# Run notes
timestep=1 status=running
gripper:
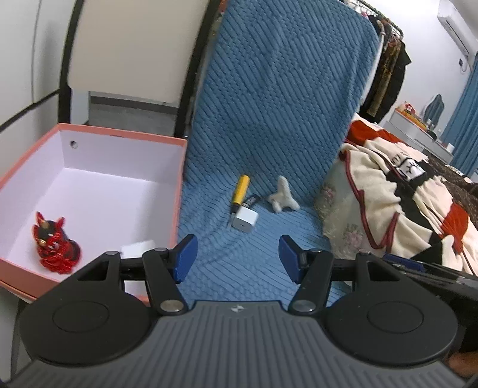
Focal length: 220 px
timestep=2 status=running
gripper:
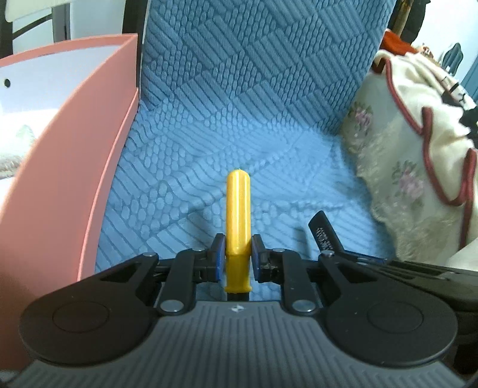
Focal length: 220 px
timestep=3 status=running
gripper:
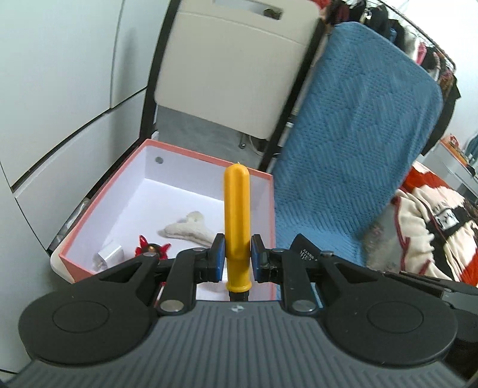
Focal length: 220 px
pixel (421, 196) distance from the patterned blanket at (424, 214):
7.8 cm
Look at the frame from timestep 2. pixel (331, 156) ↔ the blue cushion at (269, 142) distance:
10.7 cm
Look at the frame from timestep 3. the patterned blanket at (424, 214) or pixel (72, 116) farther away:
the patterned blanket at (424, 214)
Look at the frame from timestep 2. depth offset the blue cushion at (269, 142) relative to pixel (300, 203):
4.9 cm
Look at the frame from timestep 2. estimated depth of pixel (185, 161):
29.1 cm
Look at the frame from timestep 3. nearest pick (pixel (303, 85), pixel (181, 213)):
pixel (303, 85)
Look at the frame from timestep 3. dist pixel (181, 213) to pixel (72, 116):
33.7 cm
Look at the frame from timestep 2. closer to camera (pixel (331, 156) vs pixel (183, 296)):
pixel (183, 296)
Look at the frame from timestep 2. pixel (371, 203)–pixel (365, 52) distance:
24.5 cm
